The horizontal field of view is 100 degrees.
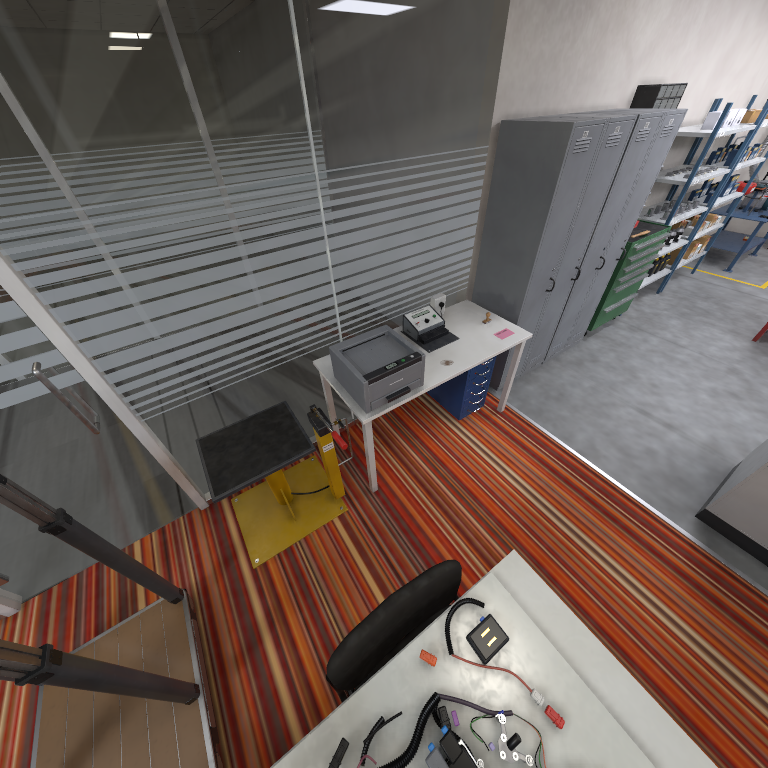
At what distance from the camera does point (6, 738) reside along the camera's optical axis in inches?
51.97

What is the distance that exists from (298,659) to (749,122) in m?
5.509

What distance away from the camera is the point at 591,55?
6.339ft

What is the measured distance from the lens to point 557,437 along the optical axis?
7.746 feet

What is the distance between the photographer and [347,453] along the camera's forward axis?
2319 mm

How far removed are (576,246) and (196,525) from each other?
307.1 cm

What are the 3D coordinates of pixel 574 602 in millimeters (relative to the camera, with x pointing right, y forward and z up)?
(961, 1600, -1102)

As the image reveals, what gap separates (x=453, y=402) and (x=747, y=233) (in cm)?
644.1

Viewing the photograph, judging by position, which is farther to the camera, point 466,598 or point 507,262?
point 507,262

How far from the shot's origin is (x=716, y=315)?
11.523 ft

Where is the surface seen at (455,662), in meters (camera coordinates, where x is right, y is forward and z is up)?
(0.198, 0.880, -0.773)

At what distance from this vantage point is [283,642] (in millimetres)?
1522

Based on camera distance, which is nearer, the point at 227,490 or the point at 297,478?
the point at 227,490

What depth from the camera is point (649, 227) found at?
2.877 meters

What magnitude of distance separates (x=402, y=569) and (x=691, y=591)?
57.95 inches

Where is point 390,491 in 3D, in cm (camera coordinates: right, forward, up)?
(4.3, 208.4, -70.6)

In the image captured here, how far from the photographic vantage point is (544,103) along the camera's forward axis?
6.339 ft

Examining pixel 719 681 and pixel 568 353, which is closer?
pixel 719 681

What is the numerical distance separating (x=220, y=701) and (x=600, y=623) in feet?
5.835

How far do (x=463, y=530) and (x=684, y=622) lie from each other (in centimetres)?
107.3

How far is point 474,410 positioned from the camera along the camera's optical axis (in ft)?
8.426

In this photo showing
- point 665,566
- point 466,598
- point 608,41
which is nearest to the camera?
point 466,598

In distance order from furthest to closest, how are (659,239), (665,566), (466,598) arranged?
(659,239), (665,566), (466,598)
